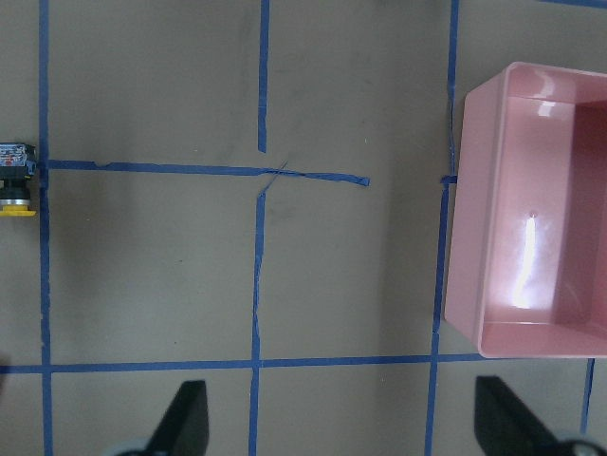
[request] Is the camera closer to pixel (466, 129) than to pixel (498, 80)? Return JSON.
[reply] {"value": false}
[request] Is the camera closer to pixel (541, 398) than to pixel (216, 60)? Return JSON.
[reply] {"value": false}
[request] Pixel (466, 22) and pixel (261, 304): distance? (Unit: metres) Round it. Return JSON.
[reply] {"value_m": 0.44}
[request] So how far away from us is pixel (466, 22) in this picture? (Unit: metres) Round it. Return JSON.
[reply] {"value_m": 0.55}
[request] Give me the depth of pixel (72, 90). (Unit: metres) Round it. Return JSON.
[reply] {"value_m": 0.49}
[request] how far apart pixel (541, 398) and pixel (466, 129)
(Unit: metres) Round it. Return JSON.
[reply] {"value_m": 0.39}
